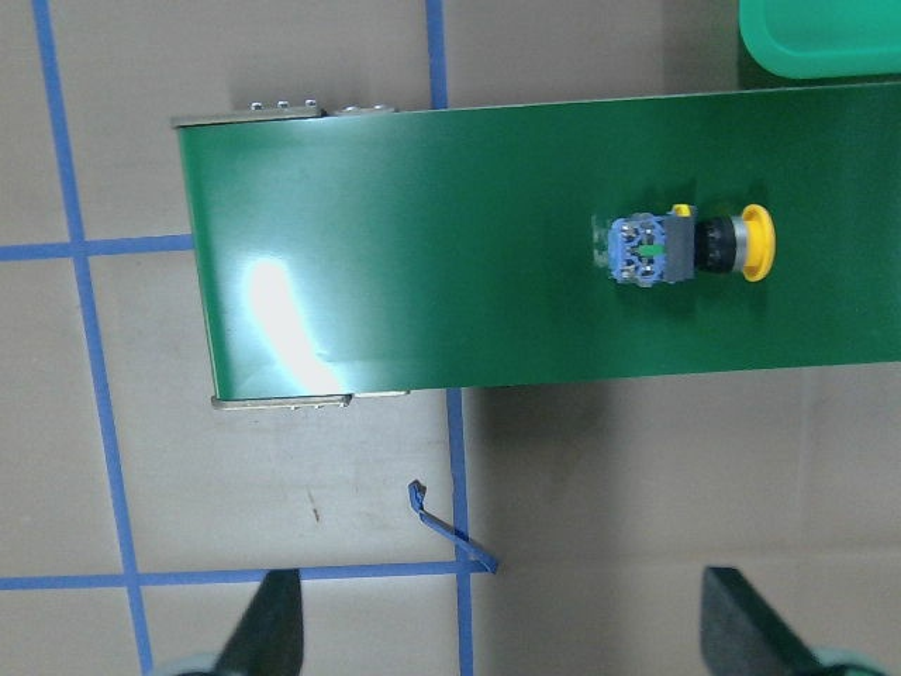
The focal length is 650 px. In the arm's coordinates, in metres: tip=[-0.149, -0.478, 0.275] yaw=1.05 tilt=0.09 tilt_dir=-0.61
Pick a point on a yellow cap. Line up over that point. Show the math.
Yellow cap: pixel (762, 233)
Going straight down, the gripper lands at: (479, 370)
Offset right in the image ≈ 0.137 m
Offset up in the image ≈ 0.076 m
Image right, in the arm's axes = (cos(yaw), sin(yaw)) = (cos(1.05), sin(1.05)) = (0.498, 0.867)
Image up, in the arm's axes = (-sin(yaw), cos(yaw)) = (-0.867, 0.498)
Move = offset right × image right + offset up × image up = 0.137 × (0.498, 0.867) + 0.076 × (-0.867, 0.498) = (0.002, 0.157) m
Goal = tip + move = (-0.149, -0.478) + (0.002, 0.157) = (-0.147, -0.321) m
Length of the move = √(0.002² + 0.157²) = 0.157 m
Lined up already (within 0.02 m)? 0.157 ≥ 0.02, so no
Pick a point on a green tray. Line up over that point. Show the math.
Green tray: pixel (798, 38)
Going straight down, the gripper lands at: (479, 370)
Offset right in the image ≈ 0.197 m
Offset up in the image ≈ 0.190 m
Image right, in the arm's axes = (cos(yaw), sin(yaw)) = (cos(1.05), sin(1.05)) = (0.498, 0.867)
Image up, in the arm's axes = (-sin(yaw), cos(yaw)) = (-0.867, 0.498)
Move = offset right × image right + offset up × image up = 0.197 × (0.498, 0.867) + 0.190 × (-0.867, 0.498) = (-0.067, 0.265) m
Goal = tip + move = (-0.149, -0.478) + (-0.067, 0.265) = (-0.216, -0.213) m
Length of the move = √((-0.067)² + 0.265²) = 0.273 m
Lined up already (within 0.02 m)? 0.273 ≥ 0.02, so no
